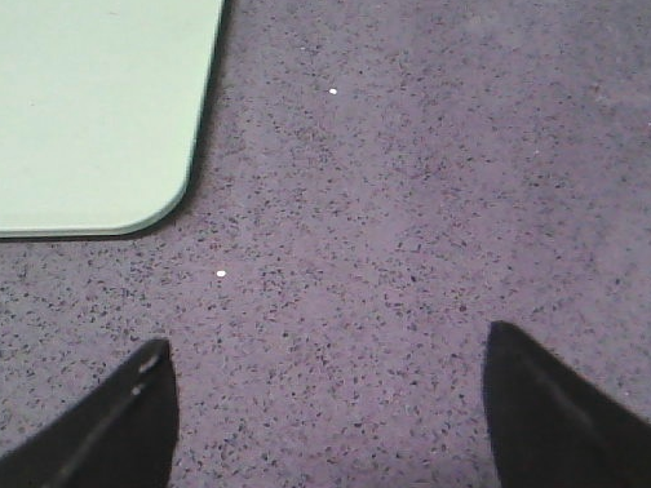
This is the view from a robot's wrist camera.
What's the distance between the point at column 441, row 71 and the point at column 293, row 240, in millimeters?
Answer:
about 156 mm
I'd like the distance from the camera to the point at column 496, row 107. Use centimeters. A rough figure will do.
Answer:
about 37 cm
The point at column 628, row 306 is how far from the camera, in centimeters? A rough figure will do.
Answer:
about 29 cm
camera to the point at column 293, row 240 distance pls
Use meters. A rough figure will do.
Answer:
about 0.33 m
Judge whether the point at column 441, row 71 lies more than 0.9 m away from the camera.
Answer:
no
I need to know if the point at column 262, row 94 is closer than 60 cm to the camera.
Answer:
yes
